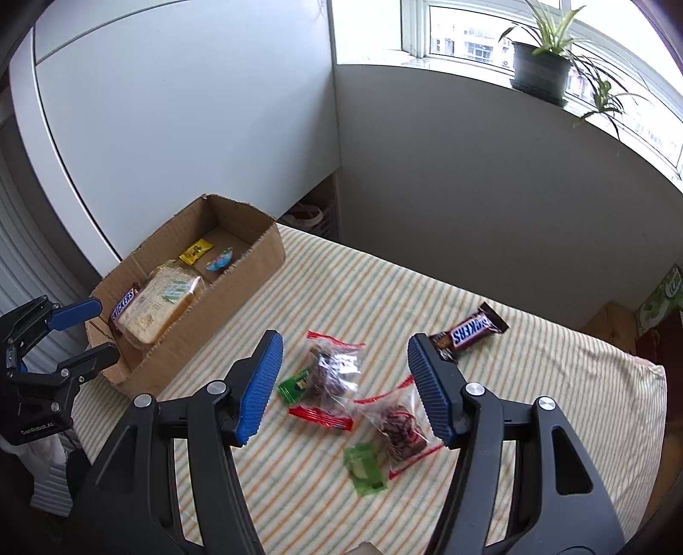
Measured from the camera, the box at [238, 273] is 252 millimetres away.
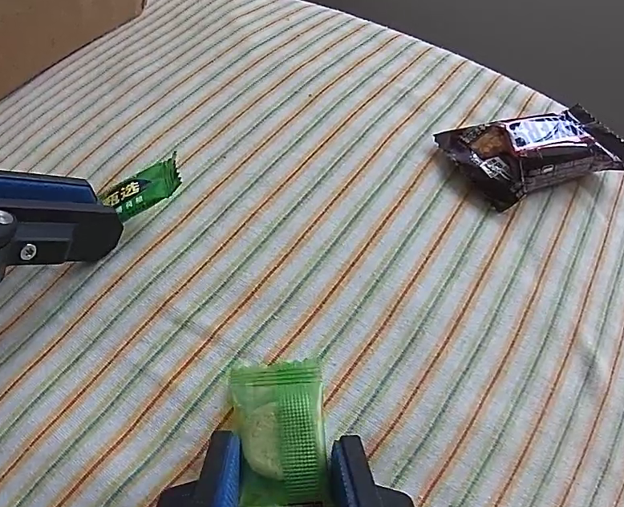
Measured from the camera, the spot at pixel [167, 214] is 166 millimetres away.
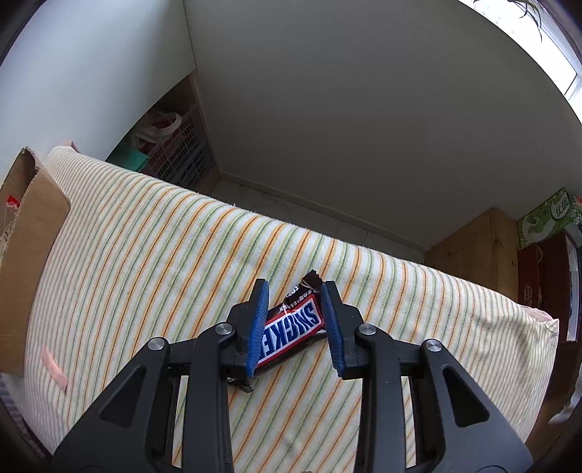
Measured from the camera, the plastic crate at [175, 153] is 598 millimetres away.
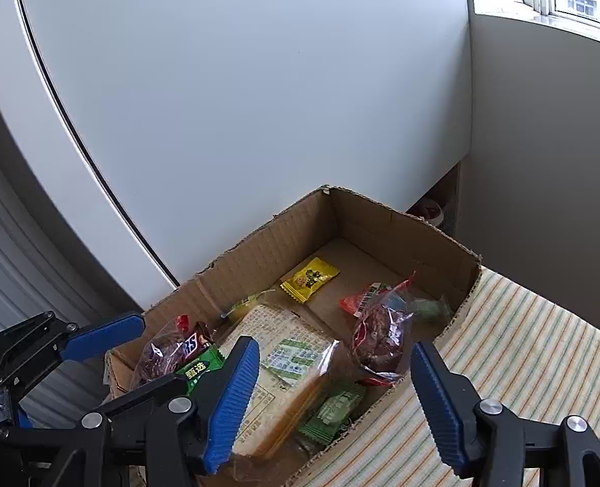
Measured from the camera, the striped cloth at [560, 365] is 162 millimetres away.
